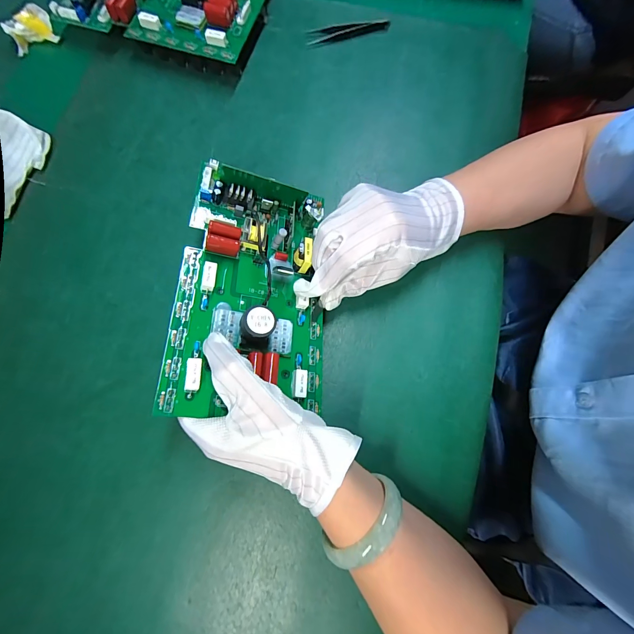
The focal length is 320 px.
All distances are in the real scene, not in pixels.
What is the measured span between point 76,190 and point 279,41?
30.7cm

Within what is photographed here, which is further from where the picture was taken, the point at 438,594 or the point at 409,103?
the point at 409,103

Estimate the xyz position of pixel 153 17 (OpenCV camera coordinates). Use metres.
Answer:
(-0.183, -0.334, 0.354)

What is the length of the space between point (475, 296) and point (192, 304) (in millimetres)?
274

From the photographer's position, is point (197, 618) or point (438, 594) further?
point (197, 618)

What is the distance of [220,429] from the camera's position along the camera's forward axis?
8.34 inches

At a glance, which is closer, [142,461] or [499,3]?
[142,461]

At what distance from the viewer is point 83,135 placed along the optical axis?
14.23 inches

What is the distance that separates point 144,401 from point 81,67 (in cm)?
41.5

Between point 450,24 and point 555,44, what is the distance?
0.406 meters

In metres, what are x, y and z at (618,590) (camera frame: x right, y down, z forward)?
(0.172, 0.156, 0.182)

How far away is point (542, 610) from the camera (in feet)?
0.718

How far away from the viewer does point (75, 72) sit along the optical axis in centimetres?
38.1

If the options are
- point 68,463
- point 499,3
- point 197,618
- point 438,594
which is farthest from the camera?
point 499,3

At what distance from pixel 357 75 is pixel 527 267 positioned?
0.324 m

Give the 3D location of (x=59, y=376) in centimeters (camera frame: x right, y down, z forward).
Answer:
(-24.8, 5.7, 29.7)

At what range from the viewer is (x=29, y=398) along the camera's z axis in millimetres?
290

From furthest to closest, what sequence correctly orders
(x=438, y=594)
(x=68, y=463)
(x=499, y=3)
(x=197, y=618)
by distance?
1. (x=499, y=3)
2. (x=68, y=463)
3. (x=197, y=618)
4. (x=438, y=594)

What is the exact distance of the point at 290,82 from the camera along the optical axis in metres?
0.388

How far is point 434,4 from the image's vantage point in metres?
0.441

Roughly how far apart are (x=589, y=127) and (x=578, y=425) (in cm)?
28.5

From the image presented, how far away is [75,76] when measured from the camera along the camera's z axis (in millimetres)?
380

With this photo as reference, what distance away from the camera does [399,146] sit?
37.9 centimetres
